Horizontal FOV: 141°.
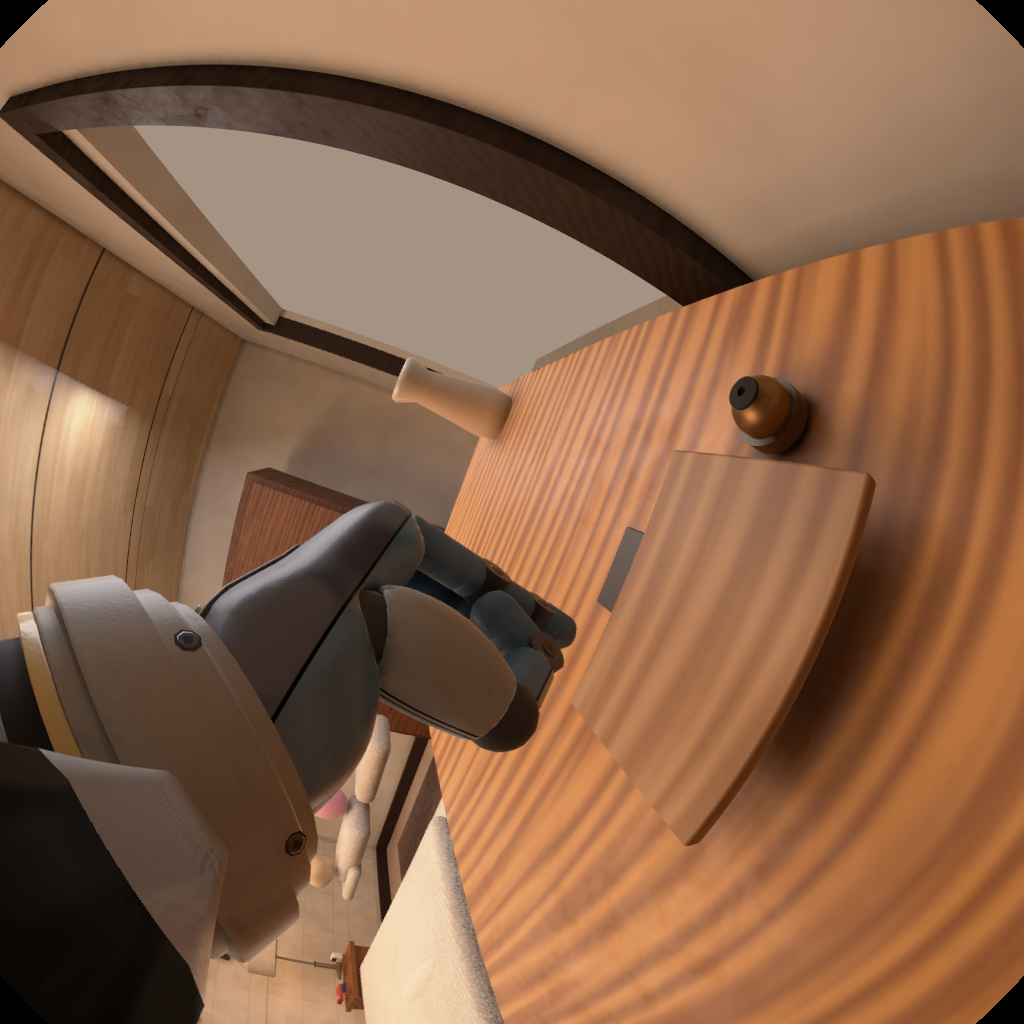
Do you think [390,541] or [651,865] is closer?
[390,541]

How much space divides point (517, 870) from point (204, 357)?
318.4 cm

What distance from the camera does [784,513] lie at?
0.141 metres

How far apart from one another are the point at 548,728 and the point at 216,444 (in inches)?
139.66

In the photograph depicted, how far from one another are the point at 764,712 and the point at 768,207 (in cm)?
44.8

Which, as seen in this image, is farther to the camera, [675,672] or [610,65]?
[610,65]

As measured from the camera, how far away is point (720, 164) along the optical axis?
26.2 centimetres

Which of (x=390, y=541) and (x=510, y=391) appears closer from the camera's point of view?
(x=390, y=541)

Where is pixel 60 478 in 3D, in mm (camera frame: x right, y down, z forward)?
(-2068, -153, 1090)

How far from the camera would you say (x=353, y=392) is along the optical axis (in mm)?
3042

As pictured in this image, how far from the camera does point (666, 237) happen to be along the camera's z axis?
14.76 inches

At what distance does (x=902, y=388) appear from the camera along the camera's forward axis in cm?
12.9

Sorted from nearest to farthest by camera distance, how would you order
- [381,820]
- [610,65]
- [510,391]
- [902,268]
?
[902,268] < [610,65] < [510,391] < [381,820]

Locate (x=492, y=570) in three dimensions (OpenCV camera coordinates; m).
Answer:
(-0.006, 0.019, 0.133)

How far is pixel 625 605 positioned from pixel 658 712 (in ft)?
0.213

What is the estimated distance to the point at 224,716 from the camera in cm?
3.7

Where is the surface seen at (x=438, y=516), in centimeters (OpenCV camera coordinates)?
(-60.6, 3.7, 340.0)

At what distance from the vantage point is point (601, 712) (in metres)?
0.201

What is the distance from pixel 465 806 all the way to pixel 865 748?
440mm

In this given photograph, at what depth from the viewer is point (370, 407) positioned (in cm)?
310.0

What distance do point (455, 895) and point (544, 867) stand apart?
1.118m

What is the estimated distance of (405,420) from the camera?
3195 millimetres

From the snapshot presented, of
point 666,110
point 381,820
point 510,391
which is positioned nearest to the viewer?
point 666,110
